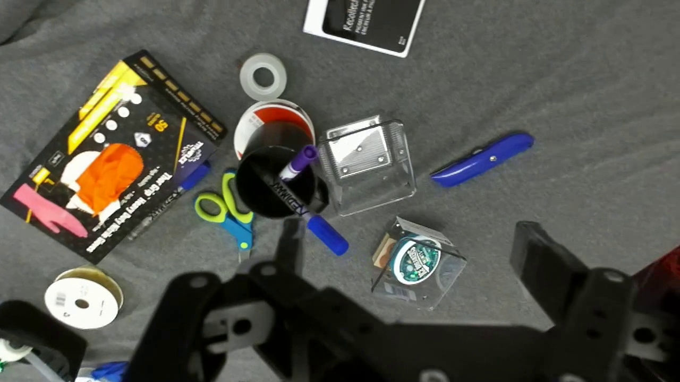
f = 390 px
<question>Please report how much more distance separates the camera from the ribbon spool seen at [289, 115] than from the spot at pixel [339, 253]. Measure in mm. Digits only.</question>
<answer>106</answer>
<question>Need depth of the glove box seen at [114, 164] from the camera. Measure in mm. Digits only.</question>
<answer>442</answer>
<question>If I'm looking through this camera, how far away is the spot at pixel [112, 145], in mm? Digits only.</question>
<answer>434</answer>
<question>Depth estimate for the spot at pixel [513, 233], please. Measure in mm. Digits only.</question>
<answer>605</answer>
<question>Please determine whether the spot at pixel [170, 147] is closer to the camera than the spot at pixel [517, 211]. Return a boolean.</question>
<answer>True</answer>
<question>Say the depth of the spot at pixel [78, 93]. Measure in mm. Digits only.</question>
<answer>462</answer>
